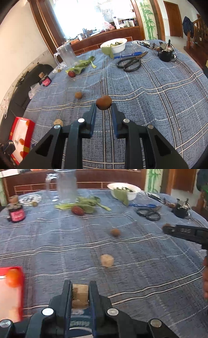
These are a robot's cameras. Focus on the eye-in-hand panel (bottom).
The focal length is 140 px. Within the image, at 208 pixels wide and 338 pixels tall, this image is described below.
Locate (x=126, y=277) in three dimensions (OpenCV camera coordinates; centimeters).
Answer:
(4.4, 4.7, 27.3)

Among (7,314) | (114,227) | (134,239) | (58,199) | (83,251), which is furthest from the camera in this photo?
(58,199)

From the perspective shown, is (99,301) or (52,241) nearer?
(99,301)

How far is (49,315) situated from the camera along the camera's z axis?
0.067 metres

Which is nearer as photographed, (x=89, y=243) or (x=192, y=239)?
(x=192, y=239)

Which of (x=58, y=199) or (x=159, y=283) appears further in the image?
(x=58, y=199)

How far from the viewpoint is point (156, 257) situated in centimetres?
32.4

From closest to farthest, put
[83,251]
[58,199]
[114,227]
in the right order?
[83,251]
[114,227]
[58,199]

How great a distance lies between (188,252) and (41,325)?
39.4 cm

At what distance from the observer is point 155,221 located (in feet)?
1.532

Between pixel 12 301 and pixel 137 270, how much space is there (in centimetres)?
24.9

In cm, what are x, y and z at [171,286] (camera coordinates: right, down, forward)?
(13.9, 6.7, 26.2)

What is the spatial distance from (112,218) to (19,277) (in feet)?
1.085

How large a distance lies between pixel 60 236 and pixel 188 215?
524 mm

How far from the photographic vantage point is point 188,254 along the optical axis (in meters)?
0.341

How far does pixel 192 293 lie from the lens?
24.8 cm

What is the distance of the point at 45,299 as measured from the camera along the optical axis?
21.7 centimetres

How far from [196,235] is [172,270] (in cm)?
13.1

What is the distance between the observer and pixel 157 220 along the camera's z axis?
47.4 centimetres

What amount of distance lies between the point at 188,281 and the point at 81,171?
97.2 cm

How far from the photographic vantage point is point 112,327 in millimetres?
70

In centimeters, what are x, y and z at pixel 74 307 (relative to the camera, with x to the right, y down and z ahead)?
(-2.2, 4.2, 10.4)

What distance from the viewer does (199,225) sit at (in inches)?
18.49
